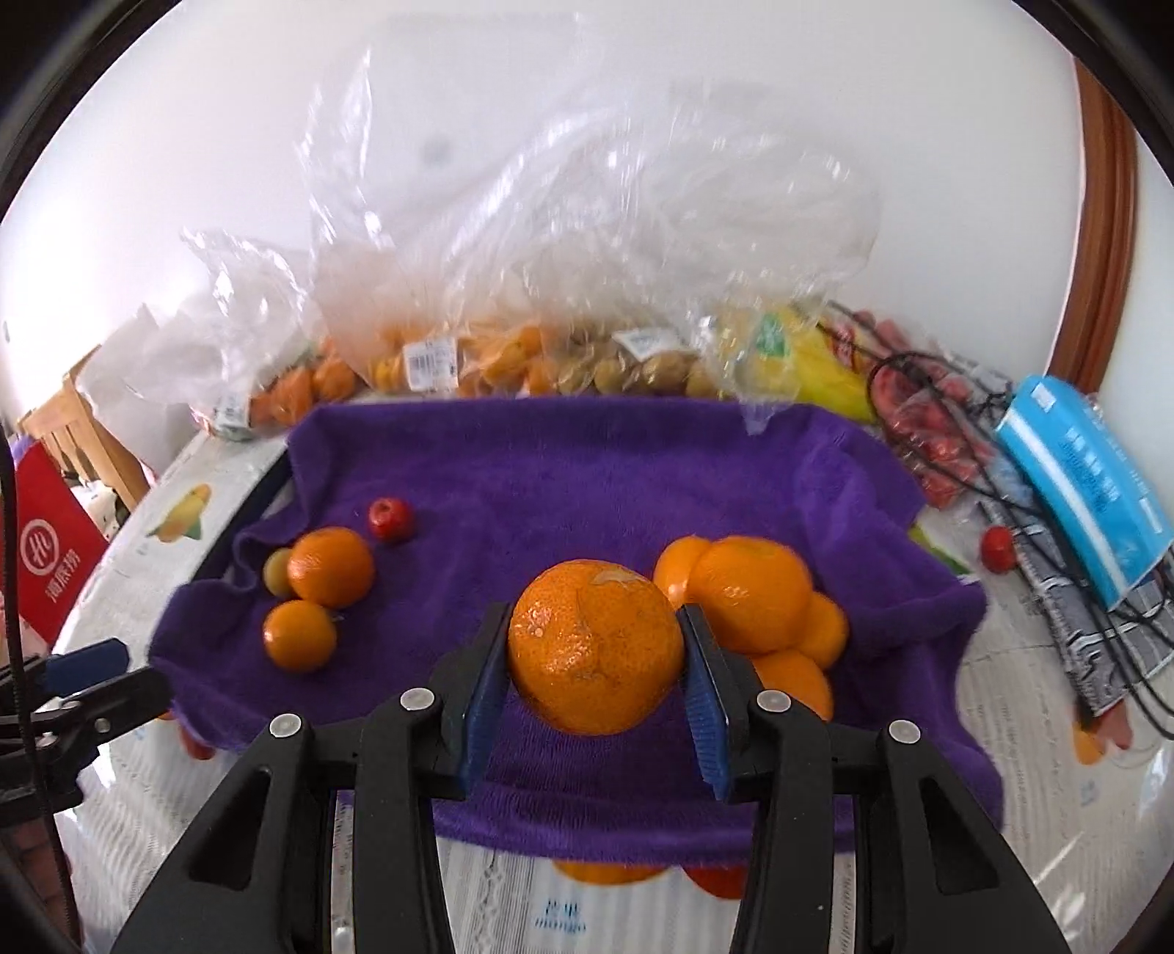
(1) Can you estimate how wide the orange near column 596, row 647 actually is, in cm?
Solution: roughly 3.9 centimeters
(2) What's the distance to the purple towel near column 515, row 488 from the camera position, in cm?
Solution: roughly 24.4 centimeters
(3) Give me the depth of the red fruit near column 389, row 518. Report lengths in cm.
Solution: roughly 20.9 centimeters
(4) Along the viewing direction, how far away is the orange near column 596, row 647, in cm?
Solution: roughly 8.8 centimeters
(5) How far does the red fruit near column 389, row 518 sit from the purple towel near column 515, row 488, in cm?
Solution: roughly 7.0 centimeters
